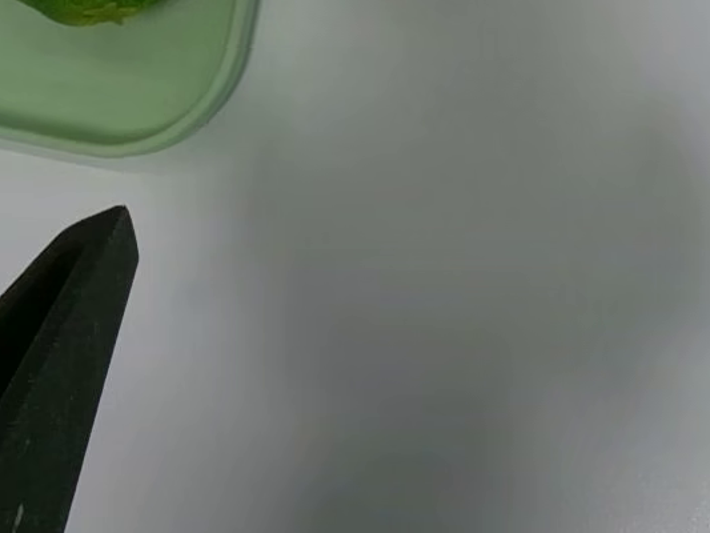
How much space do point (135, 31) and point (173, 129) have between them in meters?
0.031

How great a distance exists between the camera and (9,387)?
8.6cm

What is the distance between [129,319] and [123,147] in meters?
0.046

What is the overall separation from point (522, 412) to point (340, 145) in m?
0.080

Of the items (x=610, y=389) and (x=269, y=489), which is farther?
(x=269, y=489)

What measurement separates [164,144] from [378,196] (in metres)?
0.059

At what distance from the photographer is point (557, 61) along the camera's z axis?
20.6cm

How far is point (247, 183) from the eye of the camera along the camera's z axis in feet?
0.747

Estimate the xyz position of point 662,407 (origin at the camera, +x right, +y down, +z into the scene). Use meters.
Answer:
(0.072, 0.033, 0.199)

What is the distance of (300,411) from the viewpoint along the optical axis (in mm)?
223

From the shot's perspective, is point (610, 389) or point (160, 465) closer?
point (610, 389)

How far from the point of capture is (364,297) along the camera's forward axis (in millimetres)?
219

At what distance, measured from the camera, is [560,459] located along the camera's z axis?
8.09 inches

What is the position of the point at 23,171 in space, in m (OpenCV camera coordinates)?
(-0.093, -0.027, 0.245)

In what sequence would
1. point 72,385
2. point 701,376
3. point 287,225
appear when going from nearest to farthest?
point 72,385
point 701,376
point 287,225

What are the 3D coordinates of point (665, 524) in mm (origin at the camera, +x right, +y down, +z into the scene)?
(73, 61, 199)

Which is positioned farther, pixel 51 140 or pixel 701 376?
pixel 51 140

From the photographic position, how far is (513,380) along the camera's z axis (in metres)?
0.209

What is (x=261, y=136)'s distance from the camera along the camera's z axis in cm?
22.6

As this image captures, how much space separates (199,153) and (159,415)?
0.232 ft

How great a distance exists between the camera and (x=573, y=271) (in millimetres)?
205

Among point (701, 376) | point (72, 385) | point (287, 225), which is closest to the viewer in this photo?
point (72, 385)

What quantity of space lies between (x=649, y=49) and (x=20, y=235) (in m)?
0.174
